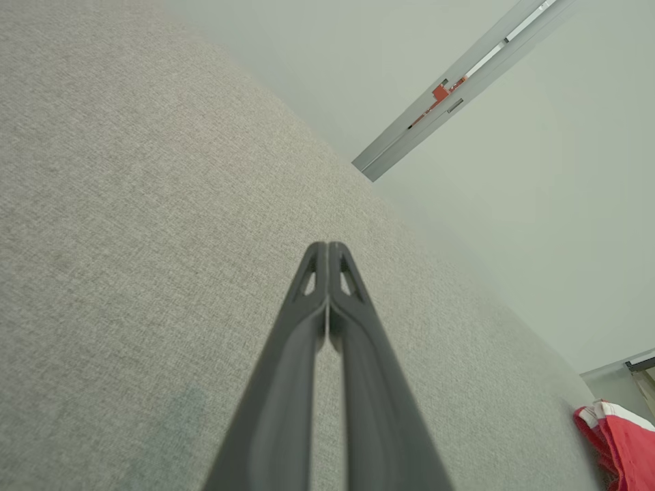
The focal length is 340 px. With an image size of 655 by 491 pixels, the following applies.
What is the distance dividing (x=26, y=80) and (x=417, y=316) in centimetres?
33.8

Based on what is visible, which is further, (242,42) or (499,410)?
(242,42)

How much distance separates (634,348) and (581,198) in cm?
59.8

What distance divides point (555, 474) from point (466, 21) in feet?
2.12

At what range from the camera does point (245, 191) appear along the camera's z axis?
0.824ft

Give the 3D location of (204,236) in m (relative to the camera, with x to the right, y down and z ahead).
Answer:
(-0.077, -0.006, 0.204)

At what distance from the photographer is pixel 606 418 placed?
1.359 feet

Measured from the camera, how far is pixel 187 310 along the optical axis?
0.17 metres

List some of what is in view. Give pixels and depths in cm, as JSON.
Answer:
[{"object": "garment", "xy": [637, 447], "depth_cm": 39.7}]

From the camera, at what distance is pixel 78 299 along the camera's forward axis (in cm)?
14.3

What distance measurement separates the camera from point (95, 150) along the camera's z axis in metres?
0.19

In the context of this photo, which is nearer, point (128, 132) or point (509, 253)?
point (128, 132)

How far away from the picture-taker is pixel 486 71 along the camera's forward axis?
586 millimetres

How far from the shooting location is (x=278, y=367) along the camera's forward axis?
0.06 m

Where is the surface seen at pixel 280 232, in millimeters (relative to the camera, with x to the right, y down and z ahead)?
(-35, -10, 252)

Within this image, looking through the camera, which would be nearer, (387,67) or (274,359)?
(274,359)

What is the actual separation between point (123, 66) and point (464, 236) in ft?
2.52

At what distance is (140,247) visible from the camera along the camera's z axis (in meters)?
0.17
